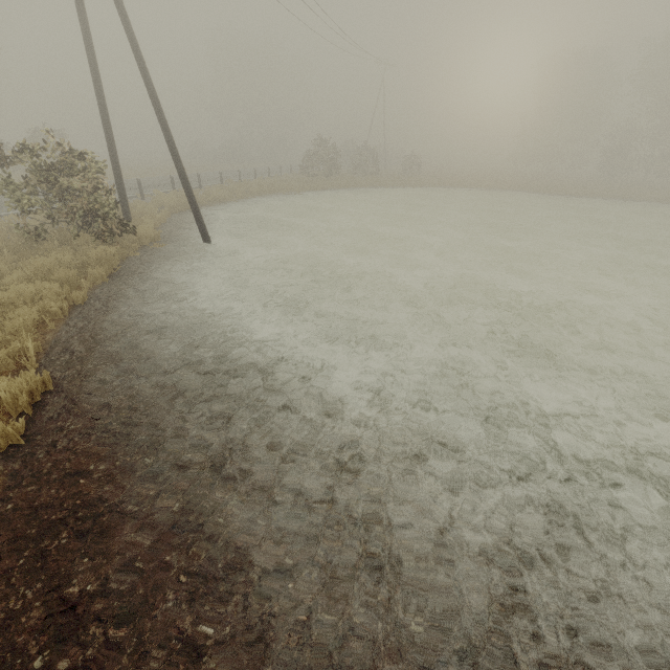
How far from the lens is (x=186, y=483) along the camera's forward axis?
363 cm

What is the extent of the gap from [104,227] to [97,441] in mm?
8194

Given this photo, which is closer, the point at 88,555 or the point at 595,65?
the point at 88,555

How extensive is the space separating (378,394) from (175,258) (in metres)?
8.47

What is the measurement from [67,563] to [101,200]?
9474mm

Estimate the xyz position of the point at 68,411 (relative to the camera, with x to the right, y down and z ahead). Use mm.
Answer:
(-3551, 1026, 4465)

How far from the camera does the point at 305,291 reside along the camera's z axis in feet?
28.7

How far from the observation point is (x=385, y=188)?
30.0m

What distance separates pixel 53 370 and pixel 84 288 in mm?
3667

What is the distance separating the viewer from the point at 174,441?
13.6 ft

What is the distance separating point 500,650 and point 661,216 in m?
29.9

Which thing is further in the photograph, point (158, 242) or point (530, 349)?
point (158, 242)

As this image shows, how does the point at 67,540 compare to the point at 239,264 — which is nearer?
the point at 67,540

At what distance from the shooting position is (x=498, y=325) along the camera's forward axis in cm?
763

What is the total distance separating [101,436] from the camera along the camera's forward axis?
4.14m

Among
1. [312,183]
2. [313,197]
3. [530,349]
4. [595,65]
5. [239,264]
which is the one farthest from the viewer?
[595,65]

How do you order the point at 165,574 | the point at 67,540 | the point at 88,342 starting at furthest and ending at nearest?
the point at 88,342 → the point at 67,540 → the point at 165,574

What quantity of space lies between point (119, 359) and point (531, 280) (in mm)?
11140

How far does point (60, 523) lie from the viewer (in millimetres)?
3174
